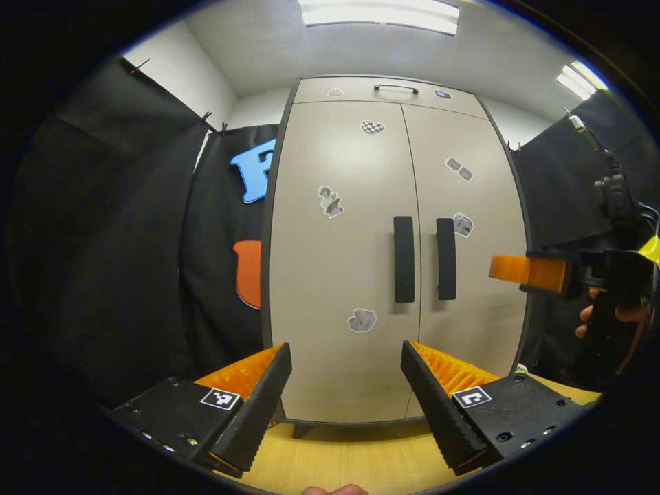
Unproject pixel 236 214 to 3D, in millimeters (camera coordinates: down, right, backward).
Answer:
(-146, -374, -808)

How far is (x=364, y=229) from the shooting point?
1.111 feet

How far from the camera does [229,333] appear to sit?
2.340 feet

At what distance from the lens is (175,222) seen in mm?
675

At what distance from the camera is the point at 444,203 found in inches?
12.97

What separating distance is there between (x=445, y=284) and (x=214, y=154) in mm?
1055

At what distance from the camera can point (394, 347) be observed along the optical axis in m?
0.310

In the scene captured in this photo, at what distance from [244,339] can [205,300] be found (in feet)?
0.727

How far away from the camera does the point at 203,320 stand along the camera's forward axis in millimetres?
702

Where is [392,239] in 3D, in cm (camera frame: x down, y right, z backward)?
(-1.4, 9.8, -33.2)

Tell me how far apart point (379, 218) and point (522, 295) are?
0.332m

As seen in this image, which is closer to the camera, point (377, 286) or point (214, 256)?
point (377, 286)

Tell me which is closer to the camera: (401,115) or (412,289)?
(412,289)

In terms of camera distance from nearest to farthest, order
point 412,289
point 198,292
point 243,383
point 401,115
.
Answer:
point 243,383 < point 412,289 < point 401,115 < point 198,292

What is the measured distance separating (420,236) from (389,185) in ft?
0.363

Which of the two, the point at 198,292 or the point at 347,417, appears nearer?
the point at 347,417

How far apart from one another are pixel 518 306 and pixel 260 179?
0.944 meters

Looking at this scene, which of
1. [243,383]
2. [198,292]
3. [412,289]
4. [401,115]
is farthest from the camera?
[198,292]

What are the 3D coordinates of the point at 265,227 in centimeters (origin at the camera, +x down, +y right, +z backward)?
(-3.6, -10.7, -34.8)

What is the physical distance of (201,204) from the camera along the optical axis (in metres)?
0.774

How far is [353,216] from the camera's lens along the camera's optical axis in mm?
343

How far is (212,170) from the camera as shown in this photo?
0.814 meters

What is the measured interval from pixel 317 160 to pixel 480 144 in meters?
0.350
